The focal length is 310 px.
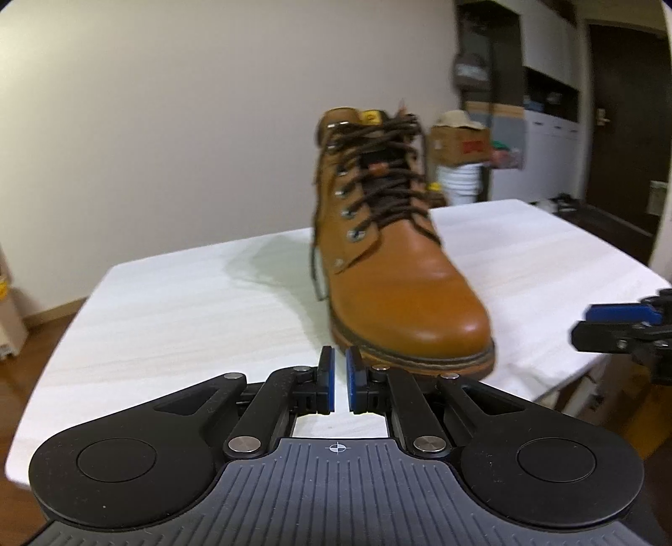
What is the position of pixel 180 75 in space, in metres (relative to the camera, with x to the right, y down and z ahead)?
(-0.849, -1.091, 1.283)

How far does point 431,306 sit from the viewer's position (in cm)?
20.6

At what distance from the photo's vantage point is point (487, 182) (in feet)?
6.810

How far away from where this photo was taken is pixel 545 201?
2.406 meters

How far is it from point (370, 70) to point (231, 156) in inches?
40.99

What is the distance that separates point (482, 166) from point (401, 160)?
2177mm

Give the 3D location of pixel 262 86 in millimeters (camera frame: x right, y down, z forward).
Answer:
(-423, -1078, 1506)

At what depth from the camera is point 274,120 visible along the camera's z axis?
5.370 ft

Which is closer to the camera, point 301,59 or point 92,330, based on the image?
point 92,330

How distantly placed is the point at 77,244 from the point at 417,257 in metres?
2.049

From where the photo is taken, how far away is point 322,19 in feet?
4.626

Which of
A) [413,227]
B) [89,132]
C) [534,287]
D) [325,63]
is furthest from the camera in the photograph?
[325,63]

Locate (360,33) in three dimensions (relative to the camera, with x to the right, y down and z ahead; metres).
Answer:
(0.145, -1.538, 1.536)

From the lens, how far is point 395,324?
20.5cm

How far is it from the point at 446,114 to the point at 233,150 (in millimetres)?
1457

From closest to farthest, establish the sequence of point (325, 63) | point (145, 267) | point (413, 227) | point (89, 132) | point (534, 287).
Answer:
point (413, 227) → point (534, 287) → point (145, 267) → point (89, 132) → point (325, 63)

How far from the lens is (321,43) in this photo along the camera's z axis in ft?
4.895

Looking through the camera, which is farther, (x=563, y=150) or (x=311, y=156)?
(x=563, y=150)

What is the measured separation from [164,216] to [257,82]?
942mm

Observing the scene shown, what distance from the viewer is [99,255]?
153.3 cm

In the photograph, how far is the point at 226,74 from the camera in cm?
138.8

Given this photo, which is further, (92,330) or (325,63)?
(325,63)

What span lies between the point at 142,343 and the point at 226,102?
64.32 inches
